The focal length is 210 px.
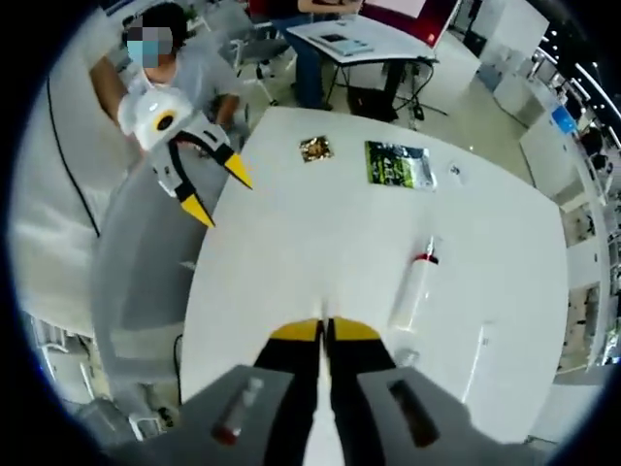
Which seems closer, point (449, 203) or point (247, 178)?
point (247, 178)

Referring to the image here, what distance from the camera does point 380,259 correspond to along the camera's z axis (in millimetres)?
335

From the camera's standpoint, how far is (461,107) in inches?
68.38

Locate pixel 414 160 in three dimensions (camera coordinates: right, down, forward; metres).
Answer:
(0.203, -0.150, 0.408)

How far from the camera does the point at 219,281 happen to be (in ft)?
1.024

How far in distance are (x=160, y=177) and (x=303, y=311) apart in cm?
28.4

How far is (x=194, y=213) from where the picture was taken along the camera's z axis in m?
0.207

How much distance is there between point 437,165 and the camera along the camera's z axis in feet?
1.347

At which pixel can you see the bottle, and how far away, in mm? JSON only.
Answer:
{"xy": [415, 291], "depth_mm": 297}

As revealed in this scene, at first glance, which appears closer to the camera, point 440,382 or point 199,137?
point 199,137

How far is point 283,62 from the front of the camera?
5.969ft

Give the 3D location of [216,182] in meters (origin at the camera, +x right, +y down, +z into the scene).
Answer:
(-0.225, -0.095, 0.378)

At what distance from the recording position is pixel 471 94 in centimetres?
192.2

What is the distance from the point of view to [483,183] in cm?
40.5

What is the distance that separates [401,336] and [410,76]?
7.451 ft

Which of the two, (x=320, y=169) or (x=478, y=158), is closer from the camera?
(x=320, y=169)

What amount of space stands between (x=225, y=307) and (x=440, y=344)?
388 millimetres

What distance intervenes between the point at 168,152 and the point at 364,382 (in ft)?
0.943
